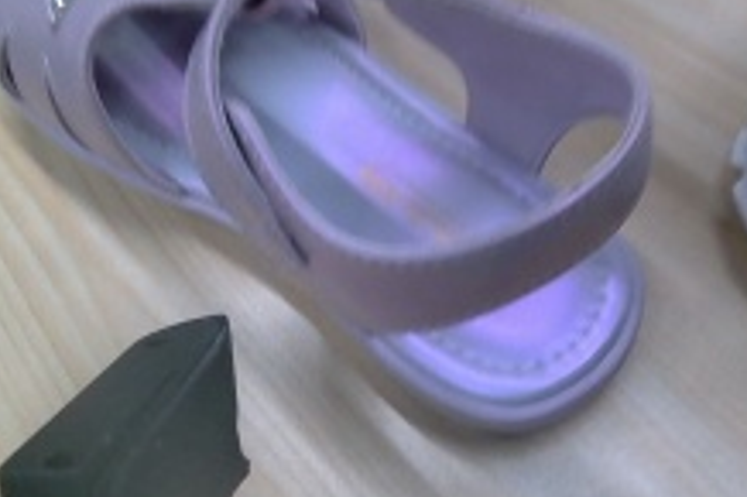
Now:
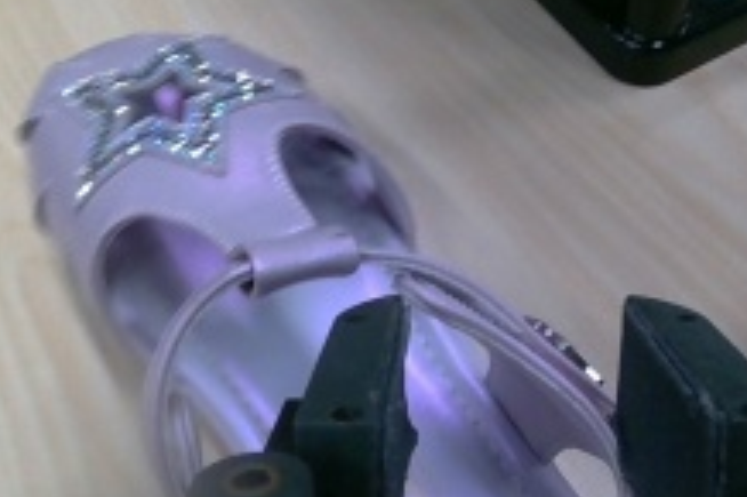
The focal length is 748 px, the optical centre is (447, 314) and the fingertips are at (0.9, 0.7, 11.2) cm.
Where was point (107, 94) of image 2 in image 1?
out of view
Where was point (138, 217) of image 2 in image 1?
[121, 8]
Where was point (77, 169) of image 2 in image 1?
out of view
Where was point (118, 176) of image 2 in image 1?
out of view
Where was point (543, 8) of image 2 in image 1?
out of view
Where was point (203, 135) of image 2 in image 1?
out of view
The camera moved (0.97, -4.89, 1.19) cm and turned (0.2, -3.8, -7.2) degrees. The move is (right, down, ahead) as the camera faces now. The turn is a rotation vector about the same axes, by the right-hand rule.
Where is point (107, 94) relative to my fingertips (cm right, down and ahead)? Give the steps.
Match in image 1: out of view, so can't triangulate
Estimated depth ≈ 14.9 cm
Right of the camera = (x - centre x) * depth / focal length = (107 - 447) * 14.9 / 748 = -6.8 cm
Down from the camera = (y - centre y) * depth / focal length = (94 - 314) * 14.9 / 748 = -4.4 cm
From the fingertips = (right, down, depth) - fingertips = (-6.8, -4.4, 14.9) - (0.9, 0.7, 11.2) = (-7.7, -5.1, 3.7) cm
Would the fingertips close on that exact spot? no
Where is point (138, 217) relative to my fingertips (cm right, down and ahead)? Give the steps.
Match in image 1: (121, 8)
Lens distortion: small
Without the rotation = (121, 8) rotated by (-0.2, 3.8, 7.2) degrees = (218, -16)
Disparity in y = -16 - 217 = -233 px
Pixels from centre = -16 - 314 = -330 px
Depth = (focal length * move down - pixels from centre * move ahead) / disparity = (748 * (-4.89) - (-330) * 1.19) / (-233) = (-3657.72 - (-392.7)) / (-233) = -3265.02 / (-233) = 14.0 cm
Right of the camera = (x - centre x) * depth / focal length = (138 - 447) * 14.0 / 748 = -5.8 cm
Down from the camera = (y - centre y) * depth / focal length = (217 - 314) * 14.0 / 748 = -1.8 cm
From the fingertips = (right, down, depth) - fingertips = (-5.8, -1.8, 14.0) - (0.9, 0.7, 11.2) = (-6.7, -2.5, 2.8) cm
Would the fingertips close on that exact spot? no
